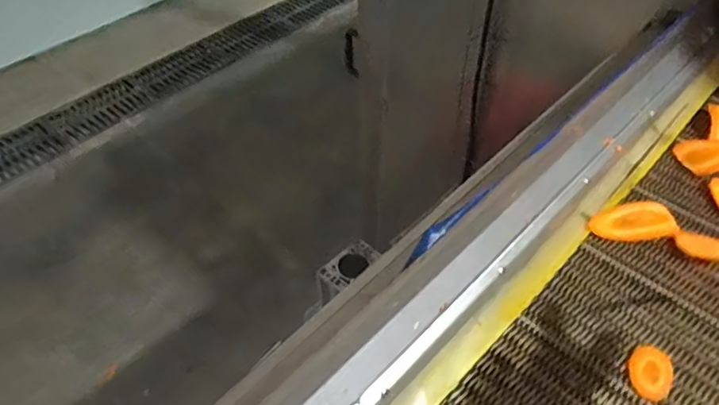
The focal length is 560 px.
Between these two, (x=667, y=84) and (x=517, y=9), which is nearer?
(x=667, y=84)

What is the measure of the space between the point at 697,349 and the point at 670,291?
58 mm

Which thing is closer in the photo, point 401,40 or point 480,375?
point 480,375

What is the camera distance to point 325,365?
431 millimetres

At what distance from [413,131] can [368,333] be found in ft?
3.22

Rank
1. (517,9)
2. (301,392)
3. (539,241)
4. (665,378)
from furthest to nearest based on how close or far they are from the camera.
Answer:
(517,9)
(539,241)
(665,378)
(301,392)

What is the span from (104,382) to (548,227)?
2.53 metres

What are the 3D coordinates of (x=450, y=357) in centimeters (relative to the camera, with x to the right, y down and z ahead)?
(7.6, 13.0, 47.2)

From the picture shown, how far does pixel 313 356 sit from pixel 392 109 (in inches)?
40.15

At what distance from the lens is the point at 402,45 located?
127.3cm

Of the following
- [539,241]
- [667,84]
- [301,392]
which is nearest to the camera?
[301,392]

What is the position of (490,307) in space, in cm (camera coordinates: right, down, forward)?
(11.7, 9.4, 50.0)

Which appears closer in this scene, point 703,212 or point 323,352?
point 323,352

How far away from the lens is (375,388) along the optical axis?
0.44 metres

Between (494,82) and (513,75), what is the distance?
3.8cm

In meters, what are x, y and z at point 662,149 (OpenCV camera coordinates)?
(0.359, -0.063, 0.664)

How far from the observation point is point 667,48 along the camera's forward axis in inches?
28.51

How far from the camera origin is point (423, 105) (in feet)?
4.34

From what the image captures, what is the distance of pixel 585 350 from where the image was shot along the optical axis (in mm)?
488

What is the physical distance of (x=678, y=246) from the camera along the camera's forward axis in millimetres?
555

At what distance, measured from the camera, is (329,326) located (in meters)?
0.46

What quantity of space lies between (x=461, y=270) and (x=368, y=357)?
0.389ft

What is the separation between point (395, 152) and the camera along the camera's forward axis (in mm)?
1453
